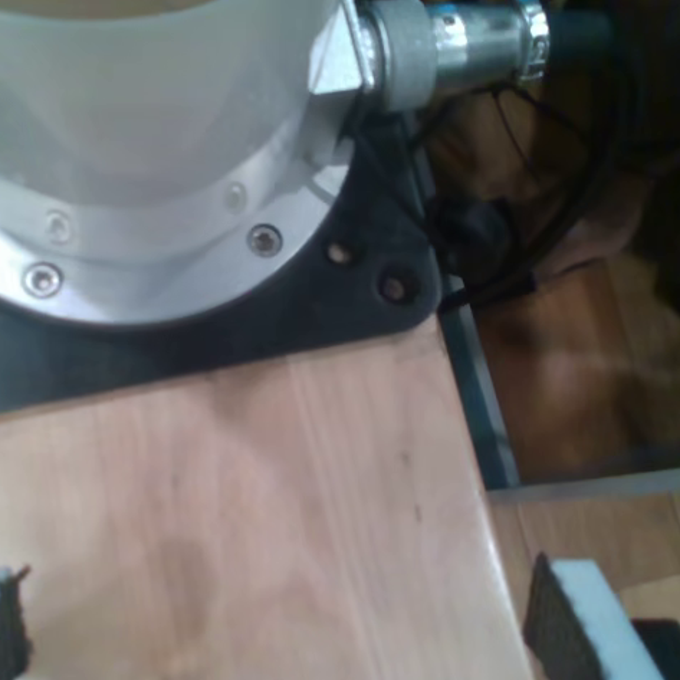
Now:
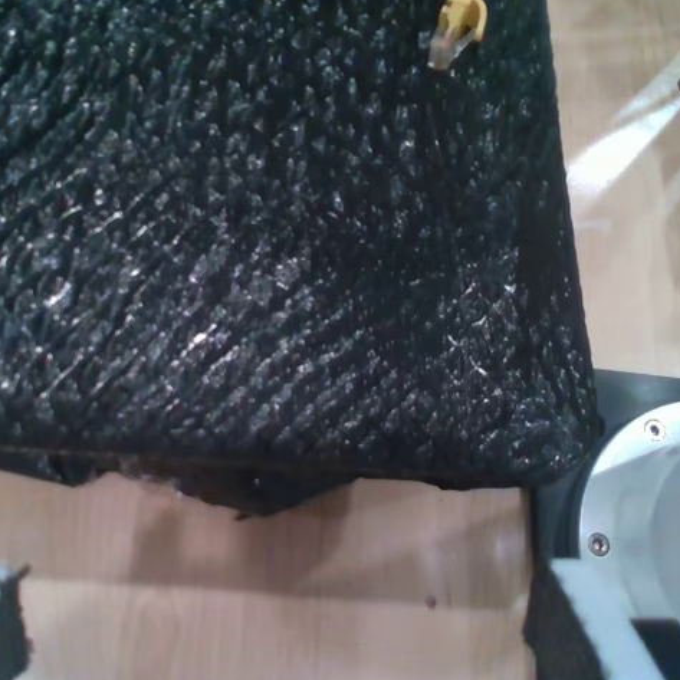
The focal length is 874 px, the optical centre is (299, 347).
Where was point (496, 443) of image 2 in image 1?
out of view
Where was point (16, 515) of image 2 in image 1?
out of view
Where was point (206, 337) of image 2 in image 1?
out of view
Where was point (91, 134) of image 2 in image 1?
out of view
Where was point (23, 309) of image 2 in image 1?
out of view
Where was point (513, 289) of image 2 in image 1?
out of view
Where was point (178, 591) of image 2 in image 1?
out of view
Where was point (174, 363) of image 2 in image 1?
out of view
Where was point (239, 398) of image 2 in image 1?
out of view
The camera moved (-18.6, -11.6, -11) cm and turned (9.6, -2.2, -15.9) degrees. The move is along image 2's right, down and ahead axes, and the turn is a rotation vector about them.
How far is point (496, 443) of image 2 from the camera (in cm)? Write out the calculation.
Match in image 1: out of view, so can't triangulate
Depth by eye ≈ 24.9 cm
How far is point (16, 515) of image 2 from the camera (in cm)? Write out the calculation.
Match in image 1: out of view, so can't triangulate
Depth by eye ≈ 31.4 cm
